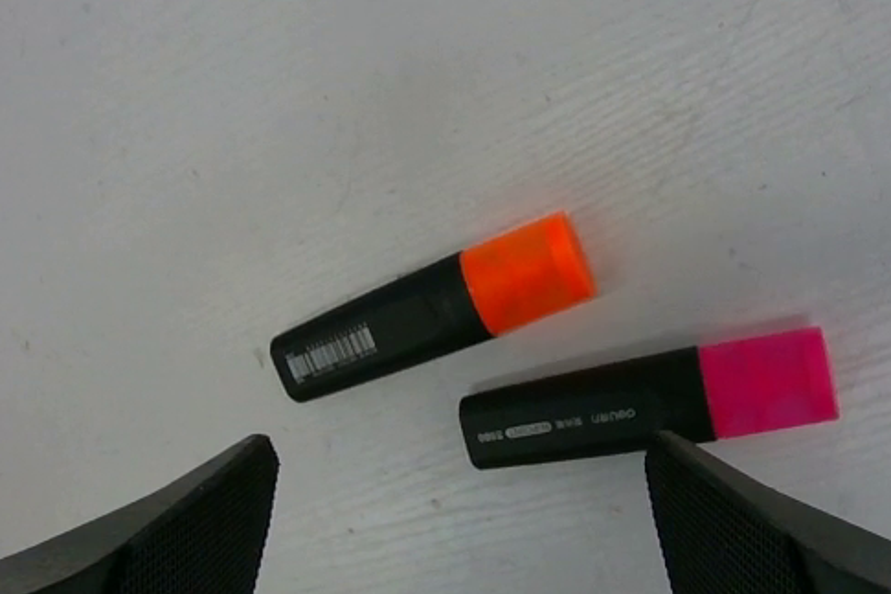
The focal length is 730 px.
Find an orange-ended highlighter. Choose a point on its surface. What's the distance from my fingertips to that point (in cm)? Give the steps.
Where the fingertips would meet: pixel (461, 439), depth ≈ 14.9 cm
Orange-ended highlighter: pixel (530, 274), depth ≈ 20.2 cm
Ahead = object depth - fingertip depth = 20.2 - 14.9 = 5.3 cm
Right of the fingertips ≈ 1.9 cm
Down from the fingertips ≈ -3.9 cm
Distance = √(ahead² + right² + down²) = √(5.3² + 1.9² + (-3.9)²) = 6.8 cm
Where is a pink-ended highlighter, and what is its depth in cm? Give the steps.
Position in the image: (761, 385)
Edges: (464, 435), (832, 371)
Size in pixels = √((832 - 464)² + (435 - 371)²) = 374 px
True size ≈ 10.4 cm
Distance from the camera = focal length × true size / size in pixels = 730 × 10.4 / 374 = 20.3 cm
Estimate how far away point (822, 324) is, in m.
0.20
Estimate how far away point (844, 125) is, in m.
0.19
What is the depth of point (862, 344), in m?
0.20
